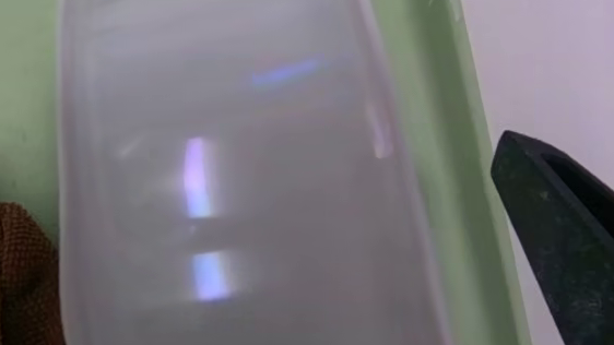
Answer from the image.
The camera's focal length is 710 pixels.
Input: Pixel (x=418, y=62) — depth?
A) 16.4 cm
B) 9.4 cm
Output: A
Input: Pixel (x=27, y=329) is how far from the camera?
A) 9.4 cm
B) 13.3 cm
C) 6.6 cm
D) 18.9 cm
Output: B
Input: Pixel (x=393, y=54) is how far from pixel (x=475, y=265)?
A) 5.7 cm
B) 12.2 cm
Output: A
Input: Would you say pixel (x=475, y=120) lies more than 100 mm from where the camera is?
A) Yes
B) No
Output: A
